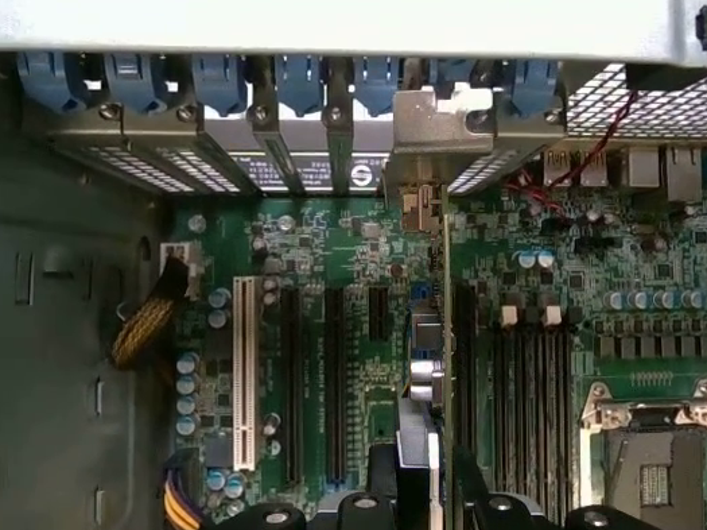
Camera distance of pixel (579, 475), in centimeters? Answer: I'd say 25.1 cm.
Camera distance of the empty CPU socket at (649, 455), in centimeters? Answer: I'd say 25.2 cm.
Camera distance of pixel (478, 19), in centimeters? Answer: I'd say 10.4 cm.
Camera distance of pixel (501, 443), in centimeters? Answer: I'd say 25.1 cm.
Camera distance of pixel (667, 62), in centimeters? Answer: I'd say 10.7 cm.
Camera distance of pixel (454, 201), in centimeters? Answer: I'd say 25.7 cm.
